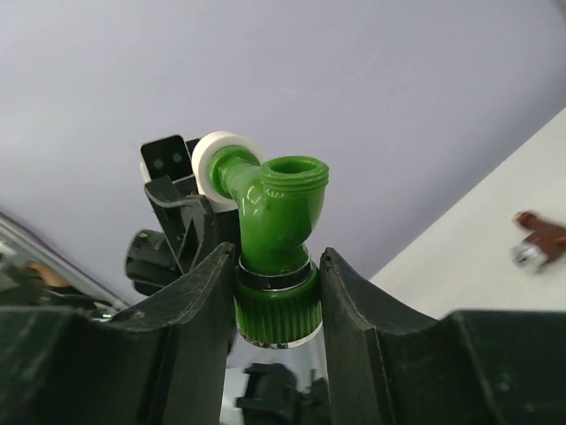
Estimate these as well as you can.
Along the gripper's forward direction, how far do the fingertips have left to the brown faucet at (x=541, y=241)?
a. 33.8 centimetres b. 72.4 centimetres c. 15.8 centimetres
c
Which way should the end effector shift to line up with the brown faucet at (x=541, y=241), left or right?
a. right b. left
a
